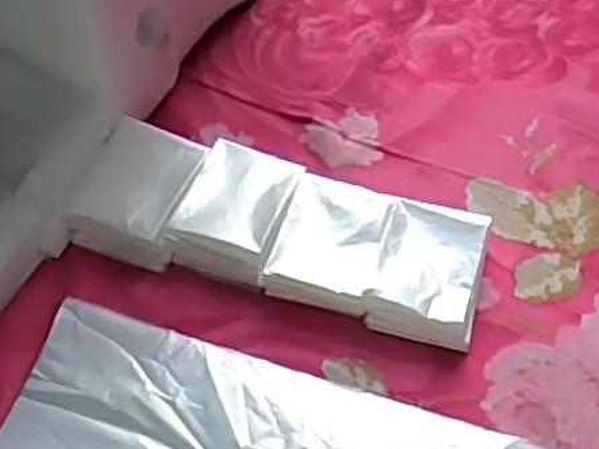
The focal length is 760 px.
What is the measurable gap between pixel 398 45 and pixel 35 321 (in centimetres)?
35.0

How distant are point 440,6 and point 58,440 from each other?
18.21 inches

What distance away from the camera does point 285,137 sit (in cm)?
56.0

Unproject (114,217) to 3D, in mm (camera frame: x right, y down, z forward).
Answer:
(-115, -4, 483)

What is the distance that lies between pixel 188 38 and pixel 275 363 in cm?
26.6

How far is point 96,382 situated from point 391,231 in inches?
7.76

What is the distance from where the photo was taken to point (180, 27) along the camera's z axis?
56.2 centimetres

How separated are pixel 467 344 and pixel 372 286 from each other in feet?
0.221

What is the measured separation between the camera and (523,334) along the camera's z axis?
455 mm

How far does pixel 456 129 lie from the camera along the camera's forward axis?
57.0 centimetres

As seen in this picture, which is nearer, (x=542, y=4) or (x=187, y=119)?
(x=187, y=119)

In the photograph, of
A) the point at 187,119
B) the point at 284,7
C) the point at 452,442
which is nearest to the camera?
the point at 452,442

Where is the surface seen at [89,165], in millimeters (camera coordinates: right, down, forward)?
(-135, -37, 504)

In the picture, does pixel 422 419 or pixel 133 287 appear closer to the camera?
pixel 422 419

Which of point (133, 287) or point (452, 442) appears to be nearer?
point (452, 442)

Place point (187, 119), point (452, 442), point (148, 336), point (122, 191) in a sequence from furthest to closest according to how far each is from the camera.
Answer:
point (187, 119)
point (122, 191)
point (148, 336)
point (452, 442)

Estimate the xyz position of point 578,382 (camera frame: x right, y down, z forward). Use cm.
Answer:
(16.6, 9.4, 43.6)

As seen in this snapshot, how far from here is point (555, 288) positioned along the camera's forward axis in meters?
0.477

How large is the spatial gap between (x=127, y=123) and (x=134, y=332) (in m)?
0.154

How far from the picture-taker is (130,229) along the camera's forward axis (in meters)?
0.478

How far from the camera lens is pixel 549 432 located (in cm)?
41.5

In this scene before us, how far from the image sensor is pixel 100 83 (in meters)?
0.493

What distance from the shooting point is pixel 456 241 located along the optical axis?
468 mm
